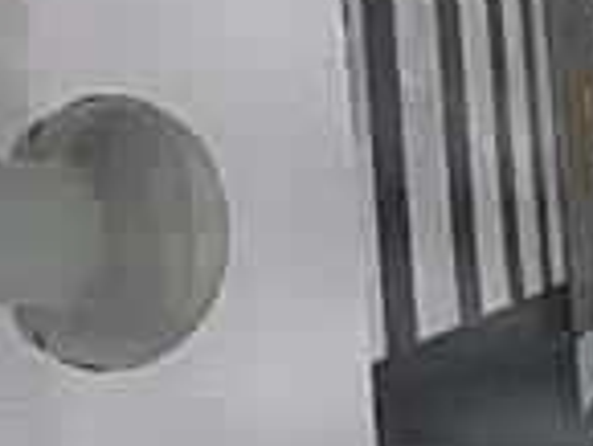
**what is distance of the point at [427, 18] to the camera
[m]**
Approximately 3.513 metres

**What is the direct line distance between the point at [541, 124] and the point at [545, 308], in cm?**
Approximately 116.3 centimetres

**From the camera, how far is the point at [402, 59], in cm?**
Approximately 318.9 centimetres

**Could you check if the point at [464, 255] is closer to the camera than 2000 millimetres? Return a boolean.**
False

